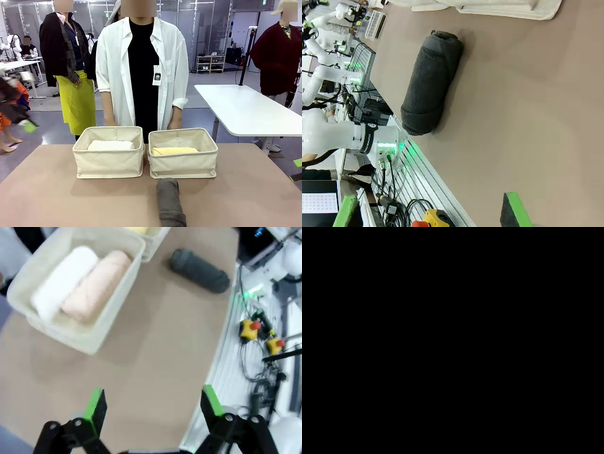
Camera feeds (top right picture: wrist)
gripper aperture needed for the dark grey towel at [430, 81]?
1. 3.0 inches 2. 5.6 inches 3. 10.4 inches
1. 3.0 inches
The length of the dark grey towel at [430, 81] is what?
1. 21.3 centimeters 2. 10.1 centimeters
1. 21.3 centimeters
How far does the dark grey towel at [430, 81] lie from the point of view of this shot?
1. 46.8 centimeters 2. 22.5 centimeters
1. 46.8 centimeters
